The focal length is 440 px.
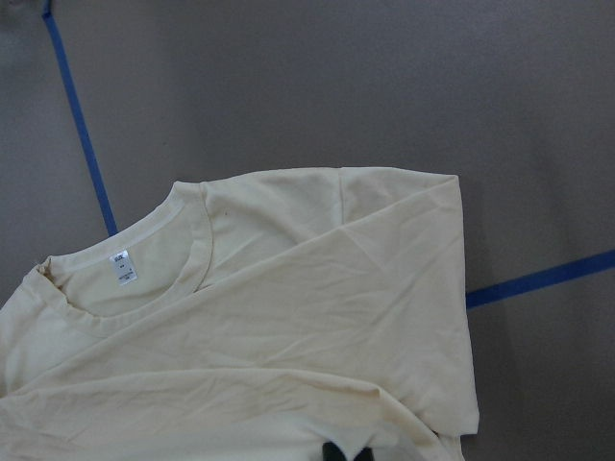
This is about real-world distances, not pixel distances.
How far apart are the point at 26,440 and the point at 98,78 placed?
33.8 centimetres

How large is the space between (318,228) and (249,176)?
2.63 inches

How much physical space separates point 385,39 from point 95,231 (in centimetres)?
28.3

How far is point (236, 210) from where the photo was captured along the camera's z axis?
1.098 ft

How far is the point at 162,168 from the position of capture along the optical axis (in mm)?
361

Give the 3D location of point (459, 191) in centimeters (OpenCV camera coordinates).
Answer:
(9.6, -2.4, 28.1)

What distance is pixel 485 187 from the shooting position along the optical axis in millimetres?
284

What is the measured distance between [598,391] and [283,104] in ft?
0.904

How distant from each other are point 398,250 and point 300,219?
72mm

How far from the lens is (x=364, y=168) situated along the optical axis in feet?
0.988

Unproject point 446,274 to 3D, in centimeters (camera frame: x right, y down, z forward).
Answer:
(8.7, 2.9, 28.0)

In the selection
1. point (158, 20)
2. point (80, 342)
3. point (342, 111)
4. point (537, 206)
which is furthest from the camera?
point (80, 342)

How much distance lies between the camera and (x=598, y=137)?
26.3cm

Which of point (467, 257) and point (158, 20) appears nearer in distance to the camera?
point (467, 257)

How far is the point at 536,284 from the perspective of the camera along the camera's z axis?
0.275 meters

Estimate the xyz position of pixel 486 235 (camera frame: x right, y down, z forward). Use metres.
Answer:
(0.114, 0.004, 0.285)

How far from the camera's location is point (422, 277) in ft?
0.944

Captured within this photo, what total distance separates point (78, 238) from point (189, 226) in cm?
11.6

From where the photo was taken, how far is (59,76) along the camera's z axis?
0.396 m

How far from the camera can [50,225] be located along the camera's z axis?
40.0cm

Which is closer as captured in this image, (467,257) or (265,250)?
(467,257)

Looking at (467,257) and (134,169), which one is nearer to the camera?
(467,257)

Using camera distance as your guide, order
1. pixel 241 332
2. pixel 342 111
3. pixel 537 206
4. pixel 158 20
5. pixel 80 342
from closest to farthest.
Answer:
pixel 537 206
pixel 342 111
pixel 241 332
pixel 158 20
pixel 80 342
